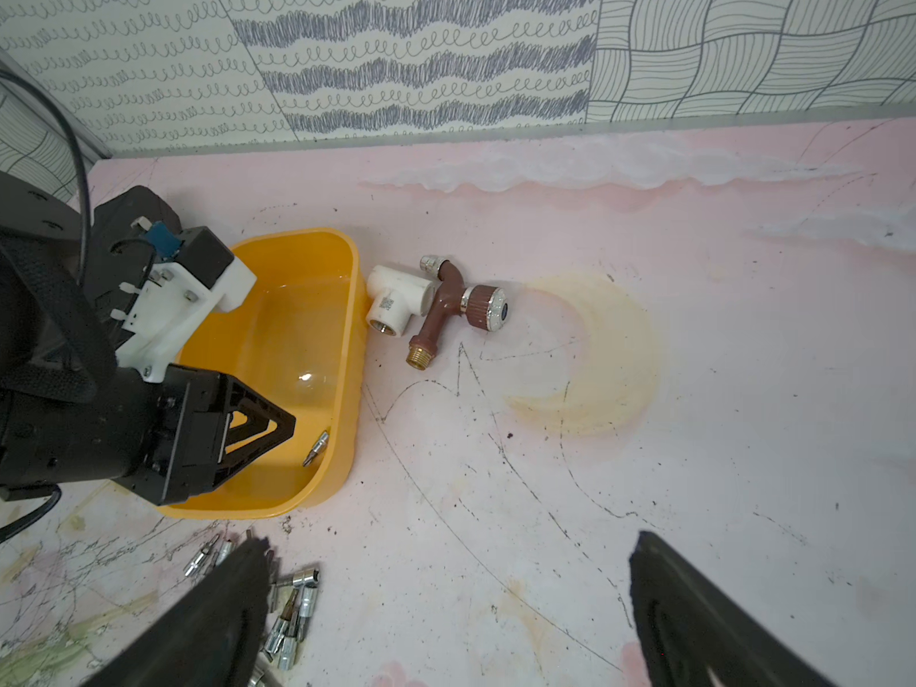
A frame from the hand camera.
Fingertips to the white pipe fitting, what's the distance, in centimetres? Just the number. 28.8
60 cm forward along the gripper axis — would that still leave it short of the brown tap? (Y/N) N.
Left or right of the claw is the brown tap? right
